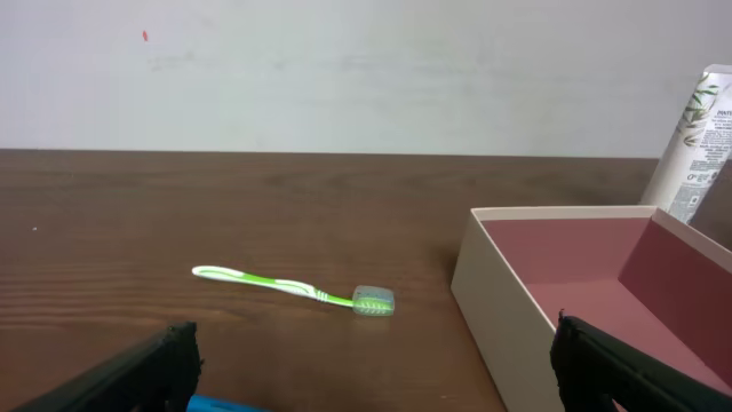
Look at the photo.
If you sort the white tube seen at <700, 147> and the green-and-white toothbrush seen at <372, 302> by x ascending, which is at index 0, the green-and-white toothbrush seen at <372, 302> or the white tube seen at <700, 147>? the green-and-white toothbrush
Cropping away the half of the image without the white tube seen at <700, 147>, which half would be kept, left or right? right
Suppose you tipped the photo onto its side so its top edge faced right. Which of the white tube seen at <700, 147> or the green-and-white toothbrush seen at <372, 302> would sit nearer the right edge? the white tube
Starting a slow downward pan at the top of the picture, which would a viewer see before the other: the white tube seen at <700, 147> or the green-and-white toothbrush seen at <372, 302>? the white tube
